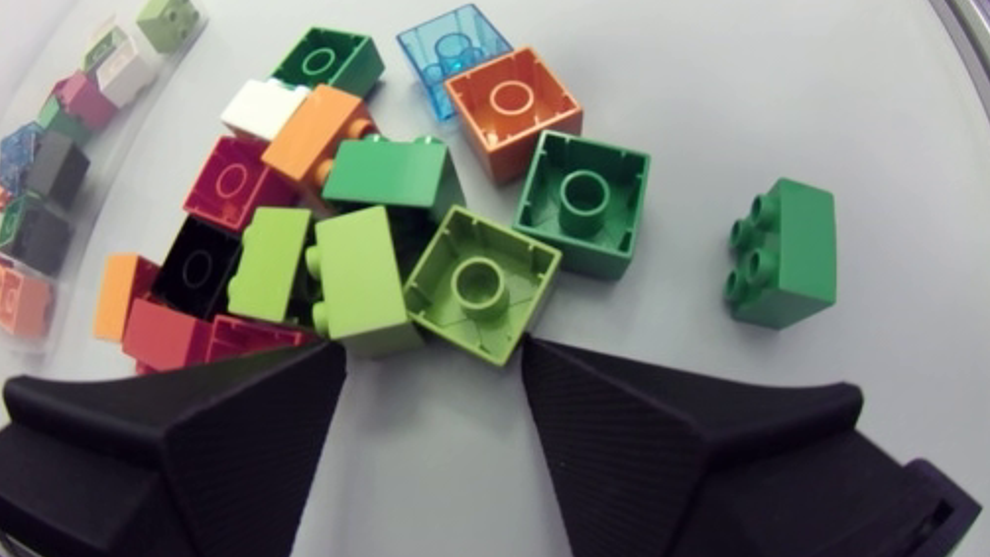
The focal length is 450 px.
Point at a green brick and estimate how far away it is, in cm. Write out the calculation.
Position in the image: (479, 284)
Endpoints: (451, 340), (506, 229)
Apparent size = √((506 − 451)² + (340 − 229)²) = 124 px
Real size ≈ 3.2 cm
Distance from the camera = focal length × real size / apparent size = 450 × 3.2 / 124 = 11.6 cm
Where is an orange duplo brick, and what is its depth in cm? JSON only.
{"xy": [514, 103], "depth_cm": 13.4}
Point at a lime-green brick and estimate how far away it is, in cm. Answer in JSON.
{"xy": [274, 237], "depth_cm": 11.7}
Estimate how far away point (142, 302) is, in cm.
12.0
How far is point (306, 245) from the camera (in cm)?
11.5
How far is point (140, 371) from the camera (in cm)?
11.4
